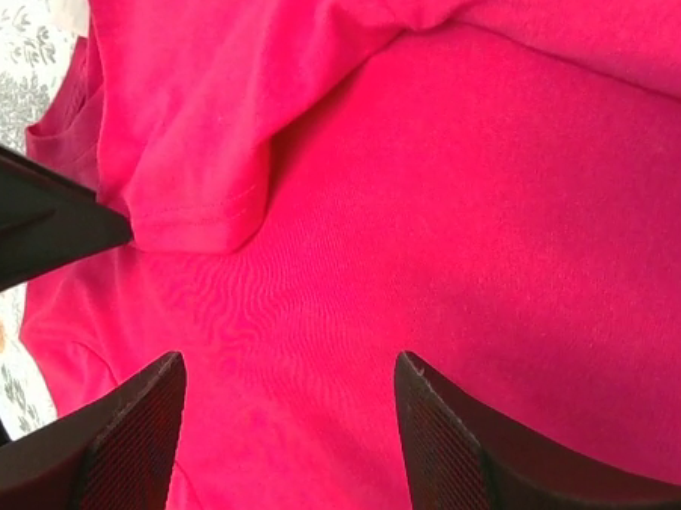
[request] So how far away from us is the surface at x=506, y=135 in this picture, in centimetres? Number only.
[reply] 16.3
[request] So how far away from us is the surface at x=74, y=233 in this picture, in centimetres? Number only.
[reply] 24.7
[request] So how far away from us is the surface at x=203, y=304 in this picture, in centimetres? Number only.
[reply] 25.0
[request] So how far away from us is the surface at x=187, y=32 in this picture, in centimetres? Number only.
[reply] 24.2
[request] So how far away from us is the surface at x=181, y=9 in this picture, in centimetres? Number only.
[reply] 24.5
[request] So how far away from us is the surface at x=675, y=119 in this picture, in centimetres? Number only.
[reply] 13.8
